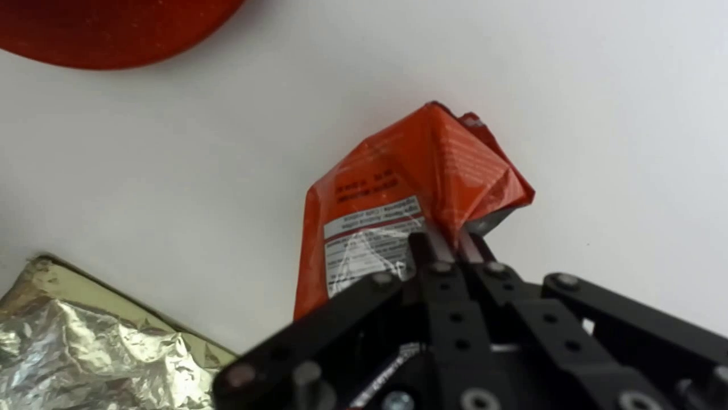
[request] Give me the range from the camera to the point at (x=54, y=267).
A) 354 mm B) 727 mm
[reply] A
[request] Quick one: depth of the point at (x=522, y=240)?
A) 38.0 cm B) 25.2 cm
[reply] B
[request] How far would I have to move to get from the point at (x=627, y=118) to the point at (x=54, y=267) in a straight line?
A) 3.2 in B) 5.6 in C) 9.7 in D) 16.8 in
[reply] D
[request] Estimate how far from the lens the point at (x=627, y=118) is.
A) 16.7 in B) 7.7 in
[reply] B
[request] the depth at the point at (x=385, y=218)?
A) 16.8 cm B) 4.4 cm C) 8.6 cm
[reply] A
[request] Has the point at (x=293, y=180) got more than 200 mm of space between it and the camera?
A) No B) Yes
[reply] B
